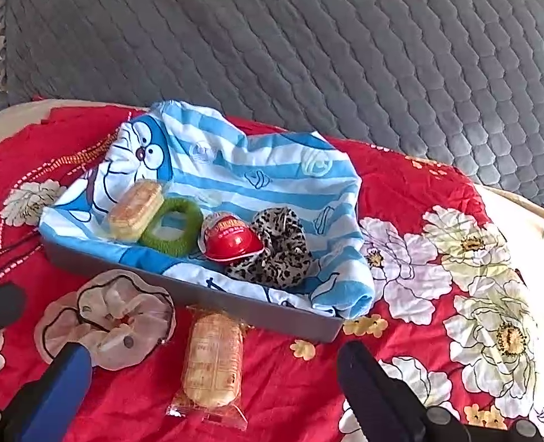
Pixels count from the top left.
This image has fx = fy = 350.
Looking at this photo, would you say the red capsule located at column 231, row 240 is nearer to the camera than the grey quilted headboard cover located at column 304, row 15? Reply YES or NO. YES
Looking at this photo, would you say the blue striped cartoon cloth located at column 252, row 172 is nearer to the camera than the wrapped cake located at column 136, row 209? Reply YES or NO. NO
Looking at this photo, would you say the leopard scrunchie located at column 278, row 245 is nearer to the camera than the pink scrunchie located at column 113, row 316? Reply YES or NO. NO
